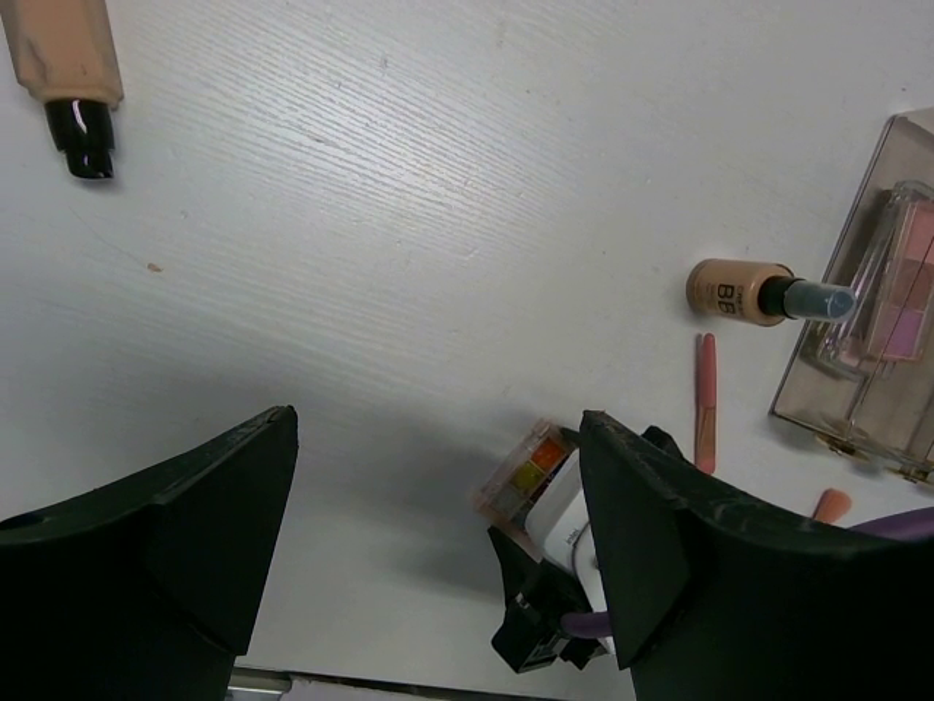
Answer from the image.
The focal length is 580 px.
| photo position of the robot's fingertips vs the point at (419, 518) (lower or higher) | higher |
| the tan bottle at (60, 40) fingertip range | 221 millimetres |
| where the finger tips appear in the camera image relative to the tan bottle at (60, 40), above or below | below |
